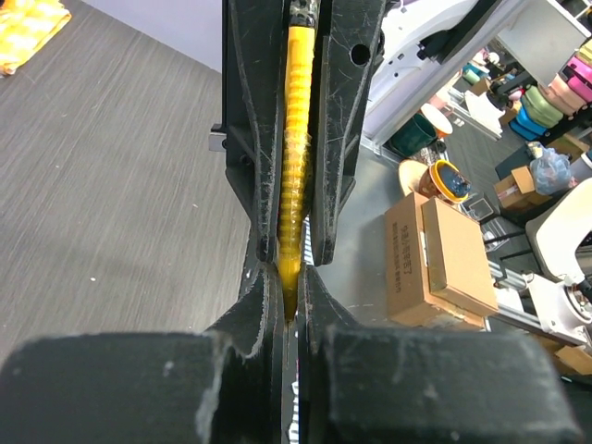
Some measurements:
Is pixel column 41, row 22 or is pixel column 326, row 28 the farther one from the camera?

Comparing pixel column 326, row 28 and pixel column 41, row 22, the more distant object is pixel column 41, row 22.

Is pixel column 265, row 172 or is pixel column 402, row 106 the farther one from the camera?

Comparing pixel column 402, row 106 and pixel column 265, row 172, the more distant object is pixel column 402, row 106.

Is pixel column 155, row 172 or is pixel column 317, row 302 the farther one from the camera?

Comparing pixel column 317, row 302 and pixel column 155, row 172, the more distant object is pixel column 155, row 172.

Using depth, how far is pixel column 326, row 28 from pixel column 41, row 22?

A string stretched from pixel column 326, row 28 to pixel column 41, row 22 would measure 673 mm.

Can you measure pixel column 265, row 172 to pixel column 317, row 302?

Measured point to point, pixel column 265, row 172 and pixel column 317, row 302 are 48 mm apart.

